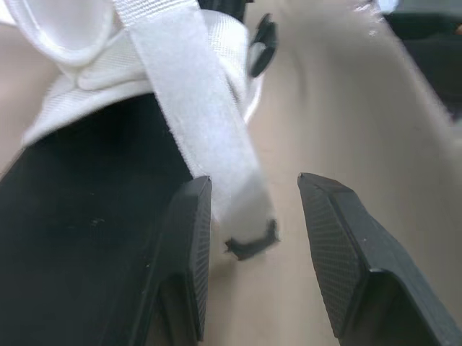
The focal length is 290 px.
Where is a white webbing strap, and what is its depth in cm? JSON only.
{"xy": [167, 30], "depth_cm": 9.1}
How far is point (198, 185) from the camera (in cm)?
8.3
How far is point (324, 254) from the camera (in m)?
0.077
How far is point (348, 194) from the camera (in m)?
0.075
